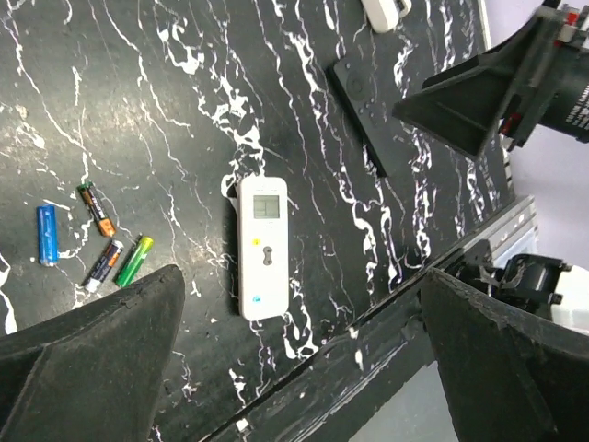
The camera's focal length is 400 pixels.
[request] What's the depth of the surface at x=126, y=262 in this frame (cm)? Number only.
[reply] 31.6
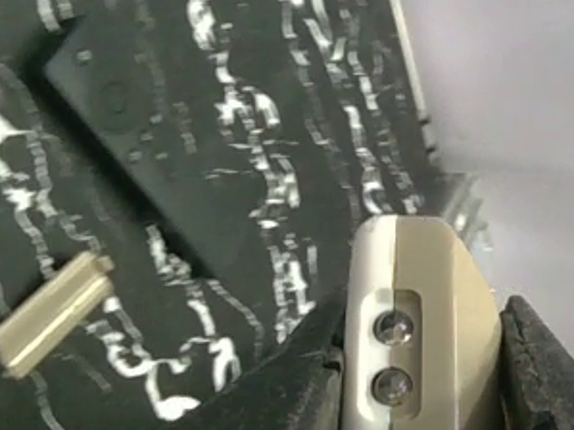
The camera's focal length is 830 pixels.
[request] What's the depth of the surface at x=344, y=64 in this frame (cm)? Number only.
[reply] 60.8
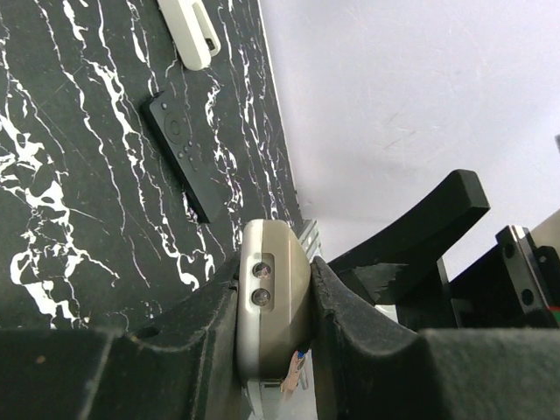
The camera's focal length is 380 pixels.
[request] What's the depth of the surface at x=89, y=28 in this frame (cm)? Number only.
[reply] 31.1
